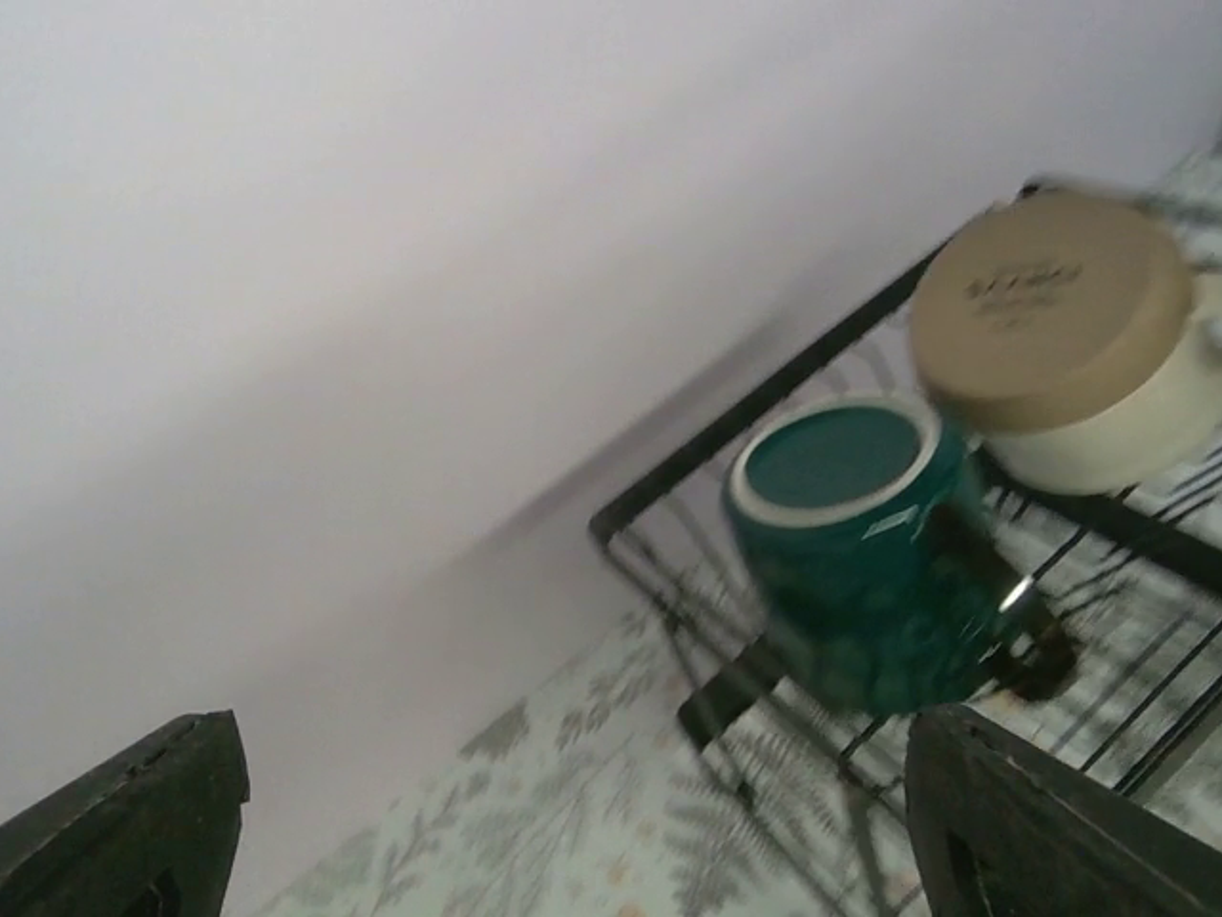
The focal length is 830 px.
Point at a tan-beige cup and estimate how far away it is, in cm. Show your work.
Location: (1070, 352)
Edge pixels: (1057, 492), (1151, 220)
Size in the image = sqrt((1151 - 1057)^2 + (492 - 220)^2) = 288 px
True size ≈ 9.7 cm
Distance from the camera = focal length * true size / size in the image = 830 * 9.7 / 288 = 28.0 cm
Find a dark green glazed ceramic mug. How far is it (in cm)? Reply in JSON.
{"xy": [902, 602], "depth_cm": 25.7}
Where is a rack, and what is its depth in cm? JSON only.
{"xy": [1200, 568], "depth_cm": 45.3}
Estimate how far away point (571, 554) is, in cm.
56.4
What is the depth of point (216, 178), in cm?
35.2
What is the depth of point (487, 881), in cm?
52.3
